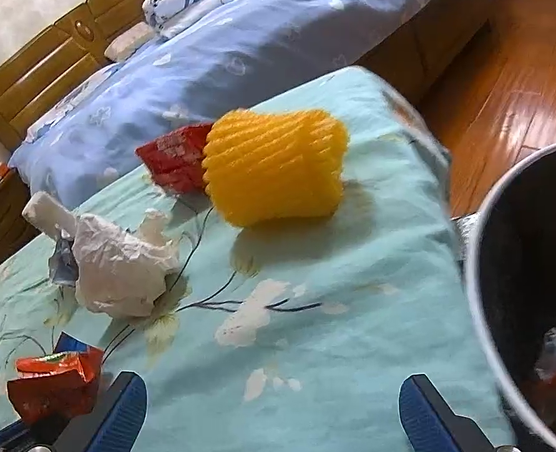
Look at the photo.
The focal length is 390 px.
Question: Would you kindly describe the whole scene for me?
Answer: A few small items, including a yellow ribbed object, a crumpled white piece that looks like tissue, and some red and orange wrappers, lie on a teal floral cloth. A dark, round container with a pale rim is at the right edge, and gripper fingertips show along the bottom. Behind the cloth there is a bed with blue floral bedding, a wooden headboard and a wooden floor.

Question: Depth of point (229,72) from the viewer in millimeters? A rough figure will do.
Answer: The camera is 636 mm from point (229,72).

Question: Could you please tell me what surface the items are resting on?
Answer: They are resting on a light teal cloth printed with flowers and branches.

Question: What's the depth to point (233,378) in millimeters? A rough figure will do.
Answer: Depth: 163 mm.

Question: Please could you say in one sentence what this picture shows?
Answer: The picture shows a gripper's view of a yellow ribbed object, crumpled white material and shiny wrappers on a teal floral cloth in a bedroom, with a dark round container to the right.

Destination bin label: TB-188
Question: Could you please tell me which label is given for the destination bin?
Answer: TB-188

Question: Point (414,289) or the black trash bin seen at (499,245), farther from camera?
Answer: Looks like the black trash bin seen at (499,245).

